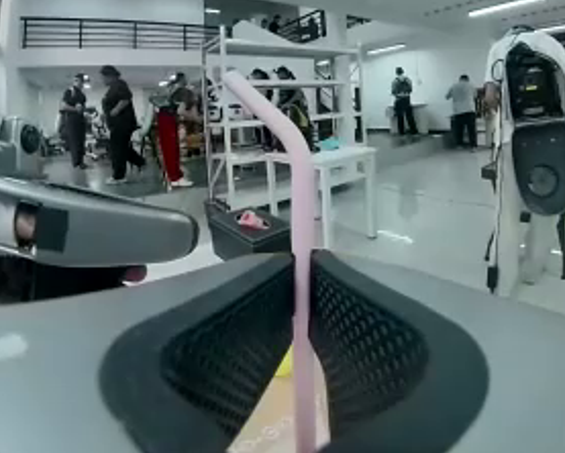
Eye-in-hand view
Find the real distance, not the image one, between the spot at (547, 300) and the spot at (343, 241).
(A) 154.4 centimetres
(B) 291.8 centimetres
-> (A)
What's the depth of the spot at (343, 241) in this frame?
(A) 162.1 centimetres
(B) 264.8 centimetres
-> (B)
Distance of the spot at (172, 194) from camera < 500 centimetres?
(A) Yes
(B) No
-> (A)
